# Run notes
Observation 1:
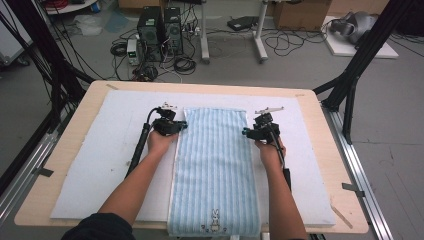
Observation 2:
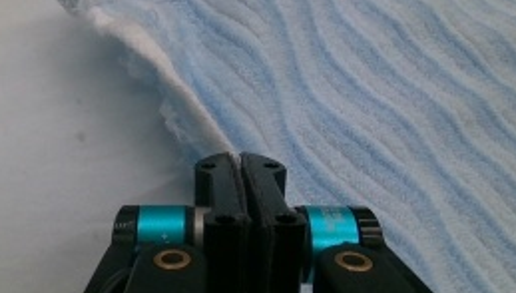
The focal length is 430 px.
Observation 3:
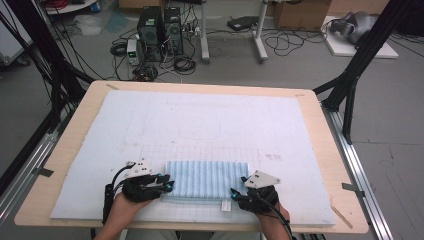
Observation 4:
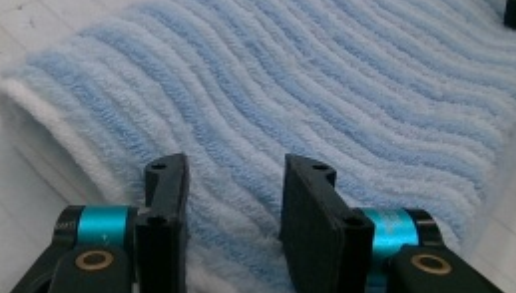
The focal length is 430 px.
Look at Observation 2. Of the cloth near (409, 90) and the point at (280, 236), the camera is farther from the cloth near (409, 90).
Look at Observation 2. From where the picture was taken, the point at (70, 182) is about 108 mm away.
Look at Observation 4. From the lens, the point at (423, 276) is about 68 mm away.
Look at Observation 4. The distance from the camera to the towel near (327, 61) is 184 mm.
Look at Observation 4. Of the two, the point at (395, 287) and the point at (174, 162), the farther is the point at (174, 162).
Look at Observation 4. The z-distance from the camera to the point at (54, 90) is 99 mm.
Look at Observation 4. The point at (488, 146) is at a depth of 169 mm.
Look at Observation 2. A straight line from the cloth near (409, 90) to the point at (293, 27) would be 48 mm long.
